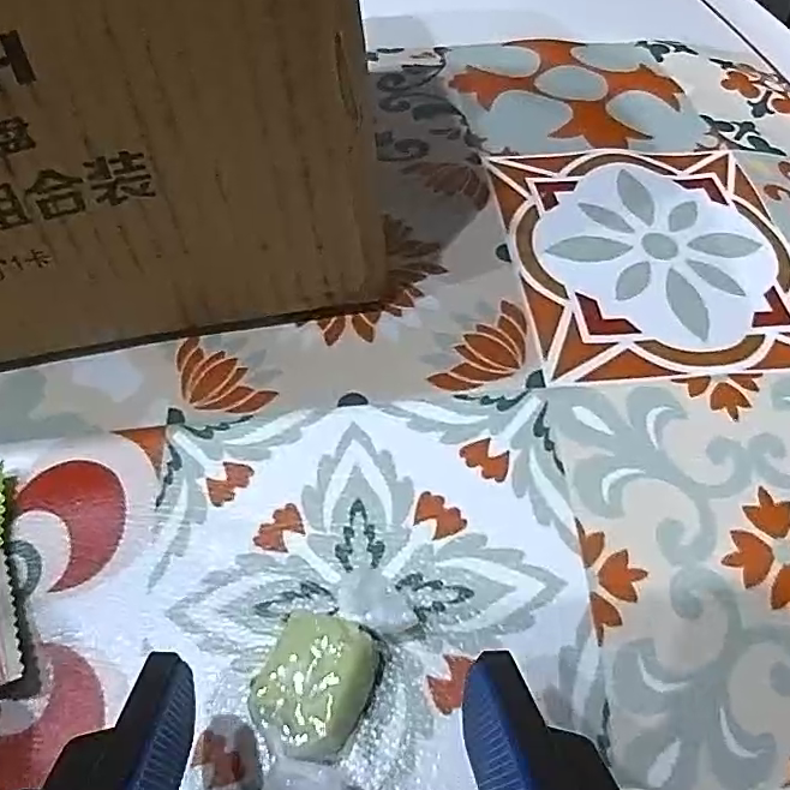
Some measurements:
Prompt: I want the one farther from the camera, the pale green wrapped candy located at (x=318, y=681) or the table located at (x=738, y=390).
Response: the table

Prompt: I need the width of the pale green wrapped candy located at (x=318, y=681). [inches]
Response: roughly 0.9 in

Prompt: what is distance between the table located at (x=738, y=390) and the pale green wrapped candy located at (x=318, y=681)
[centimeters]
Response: roughly 12.3 cm

